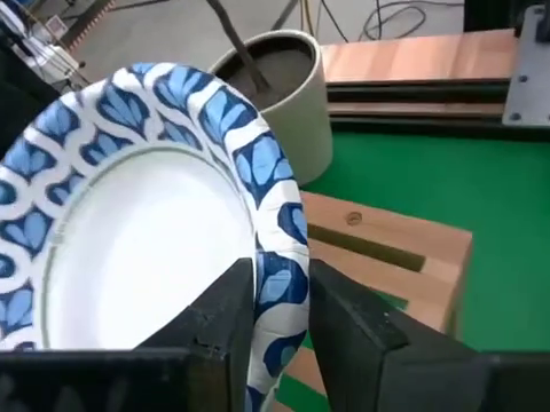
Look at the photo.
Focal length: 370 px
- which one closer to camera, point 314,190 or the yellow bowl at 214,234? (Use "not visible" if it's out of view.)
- not visible
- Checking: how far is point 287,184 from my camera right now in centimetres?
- 11.0 cm
